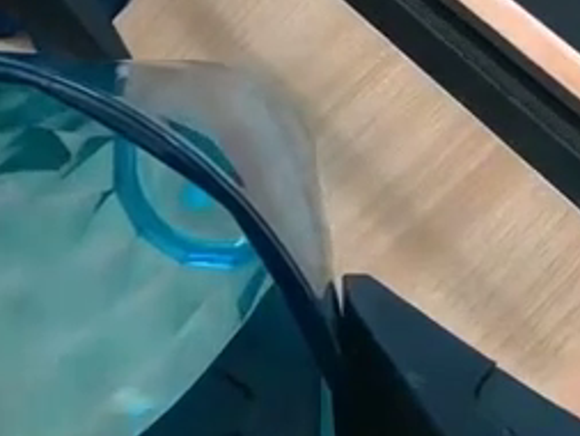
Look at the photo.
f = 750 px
### What's the camera depth reading for the spot at pixel (90, 400), in cm? Leave out the unit.
14.2

### Estimate the camera's range to the spot at pixel (33, 182). Use cm. Leave out the unit.
14.4

### As seen in the photo, which lies farther from the camera: the spot at pixel (85, 184) or the spot at pixel (505, 230)?
spot at pixel (505, 230)

### Guess how far the spot at pixel (299, 427) is from the lens. Use cm. Leave out the unit.
6.4

### From the camera's point of view, is the spot at pixel (351, 30) or the spot at pixel (317, 398) farther away?
spot at pixel (351, 30)

